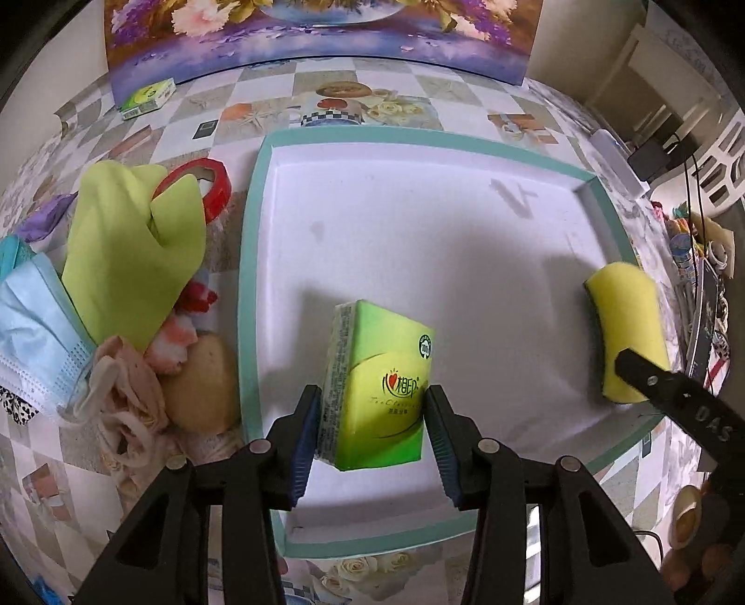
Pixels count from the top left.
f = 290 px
The span of the green tissue pack at column 376, row 381 from edge to edge is 42 millimeters.
From the camera's viewpoint, the farther of the lime glove at column 135, row 248 and the red tape roll is the red tape roll.
In this image, the depth of the green tissue pack at column 376, row 381 is roughly 105 millimeters.
From the green tissue pack at column 376, row 381 to the red tape roll at column 205, row 169 it is 178 millimeters.
